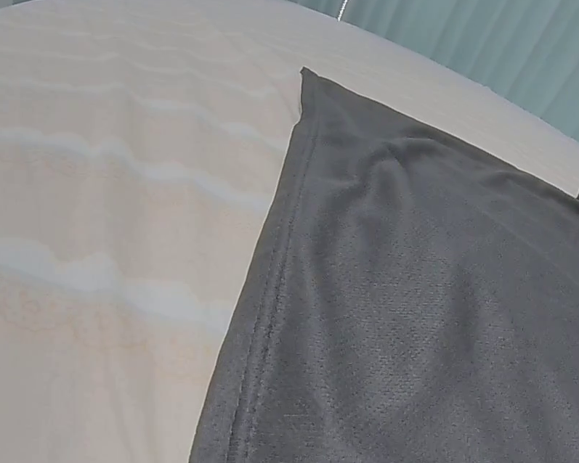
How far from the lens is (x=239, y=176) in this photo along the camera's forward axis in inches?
8.15

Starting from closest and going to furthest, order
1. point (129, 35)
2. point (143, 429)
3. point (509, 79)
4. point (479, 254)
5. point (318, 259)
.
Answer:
point (143, 429), point (318, 259), point (479, 254), point (129, 35), point (509, 79)

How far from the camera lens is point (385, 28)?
4.998ft

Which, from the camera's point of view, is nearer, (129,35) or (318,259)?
(318,259)

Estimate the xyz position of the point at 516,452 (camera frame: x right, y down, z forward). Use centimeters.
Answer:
(8.5, 8.1, 10.8)

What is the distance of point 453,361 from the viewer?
137mm

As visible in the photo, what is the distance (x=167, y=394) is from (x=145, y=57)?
320 millimetres

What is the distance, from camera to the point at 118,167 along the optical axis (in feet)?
0.605

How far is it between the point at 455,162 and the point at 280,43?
1.030 ft

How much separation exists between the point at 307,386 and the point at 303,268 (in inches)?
2.11

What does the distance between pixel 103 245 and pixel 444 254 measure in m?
0.162

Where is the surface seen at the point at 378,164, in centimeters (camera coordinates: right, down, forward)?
(5.6, -4.5, 24.6)

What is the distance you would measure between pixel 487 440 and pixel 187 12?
2.124 ft

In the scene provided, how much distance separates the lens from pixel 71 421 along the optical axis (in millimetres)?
91

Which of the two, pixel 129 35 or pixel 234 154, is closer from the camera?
pixel 234 154

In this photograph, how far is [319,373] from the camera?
115mm

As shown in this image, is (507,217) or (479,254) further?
(507,217)

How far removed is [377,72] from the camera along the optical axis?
1.819ft

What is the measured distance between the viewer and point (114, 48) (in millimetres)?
343

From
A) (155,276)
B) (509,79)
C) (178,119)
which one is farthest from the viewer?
(509,79)

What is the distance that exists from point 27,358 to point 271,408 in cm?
7.6

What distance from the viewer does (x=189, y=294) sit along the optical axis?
5.29 inches

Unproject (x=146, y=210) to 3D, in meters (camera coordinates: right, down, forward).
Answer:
(-0.061, -0.011, 0.165)
